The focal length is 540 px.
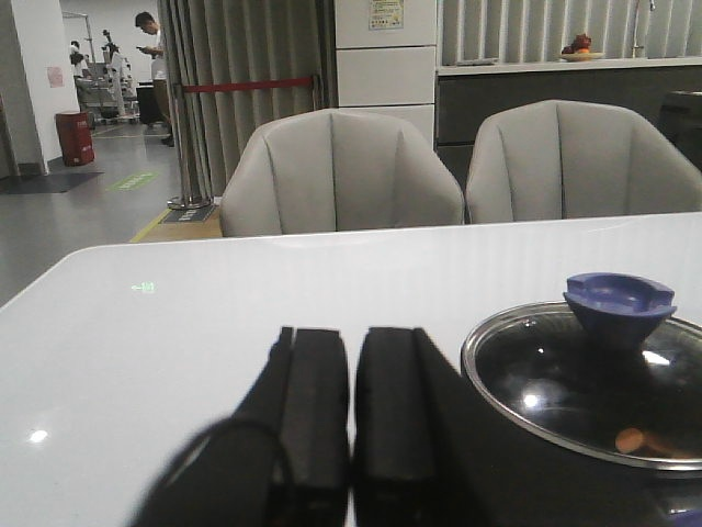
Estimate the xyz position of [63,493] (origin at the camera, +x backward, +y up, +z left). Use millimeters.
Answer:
(-363, -170, 193)

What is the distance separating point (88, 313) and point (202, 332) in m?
0.151

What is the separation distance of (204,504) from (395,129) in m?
1.113

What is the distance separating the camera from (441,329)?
560 millimetres

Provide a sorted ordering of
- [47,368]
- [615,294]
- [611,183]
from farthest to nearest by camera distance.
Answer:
[611,183], [47,368], [615,294]

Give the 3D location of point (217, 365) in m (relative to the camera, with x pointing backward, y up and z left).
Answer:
(-0.511, -0.119, 0.127)

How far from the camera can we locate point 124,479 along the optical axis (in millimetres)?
373

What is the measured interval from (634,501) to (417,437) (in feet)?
0.102

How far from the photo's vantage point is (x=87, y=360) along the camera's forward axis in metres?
0.527

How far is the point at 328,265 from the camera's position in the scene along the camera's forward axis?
2.462ft

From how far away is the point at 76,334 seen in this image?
1.894 feet

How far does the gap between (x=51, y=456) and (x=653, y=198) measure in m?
1.127

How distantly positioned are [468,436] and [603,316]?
24.0cm

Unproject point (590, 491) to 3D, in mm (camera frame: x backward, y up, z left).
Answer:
(-67, -31, -30)

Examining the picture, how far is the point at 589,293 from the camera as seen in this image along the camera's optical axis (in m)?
0.318

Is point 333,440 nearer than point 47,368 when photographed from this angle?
Yes

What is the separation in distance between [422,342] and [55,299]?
0.667 meters

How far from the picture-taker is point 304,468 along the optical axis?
7.8cm

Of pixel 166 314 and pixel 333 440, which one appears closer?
pixel 333 440

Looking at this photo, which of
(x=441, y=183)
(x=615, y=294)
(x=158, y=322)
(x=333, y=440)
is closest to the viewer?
(x=333, y=440)

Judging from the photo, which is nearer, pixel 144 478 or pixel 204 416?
pixel 144 478

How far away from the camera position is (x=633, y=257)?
2.403ft

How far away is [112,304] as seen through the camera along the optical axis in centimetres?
64.0
